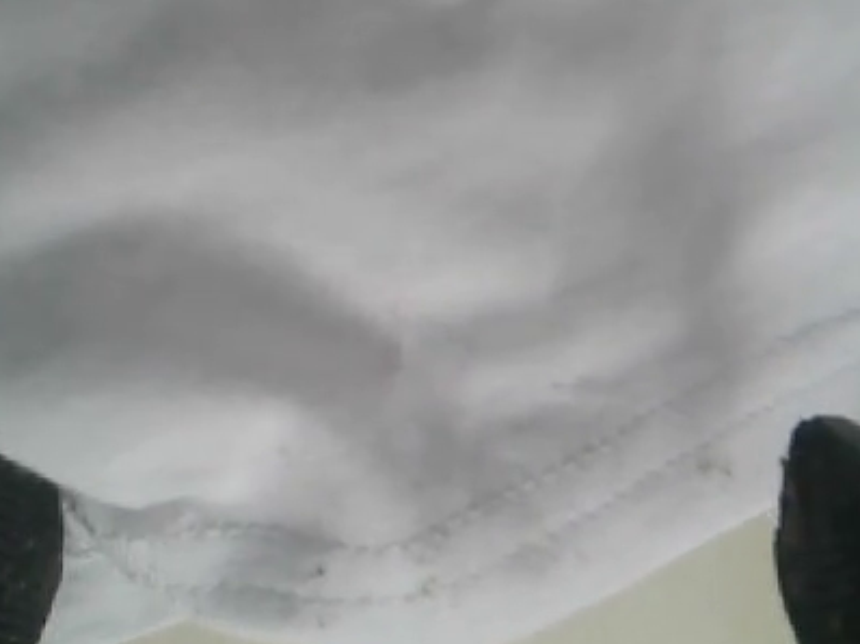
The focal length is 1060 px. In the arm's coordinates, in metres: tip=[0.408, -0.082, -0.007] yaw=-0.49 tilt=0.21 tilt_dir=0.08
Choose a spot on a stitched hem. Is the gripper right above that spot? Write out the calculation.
Stitched hem: pixel (597, 474)
Where the gripper would land: (398, 438)
Gap right in the image ≈ 0.025 m
Gap up in the image ≈ -0.007 m
Image right, in the arm's axes = (cos(yaw), sin(yaw)) = (cos(-0.49), sin(-0.49)) = (0.882, -0.471)
Image up, in the arm's axes = (-sin(yaw), cos(yaw)) = (0.471, 0.882)
Move = gap right · image right + gap up · image up = 0.025 · (0.882, -0.471) + (-0.007) · (0.471, 0.882) = (0.019, -0.018) m
Goal = tip + move = (0.408, -0.082) + (0.019, -0.018) = (0.427, -0.100) m
Length of the move = √(0.019² + (-0.018)²) = 0.026 m
Lined up (within 0.02 m)? 0.026 ≥ 0.02, so no
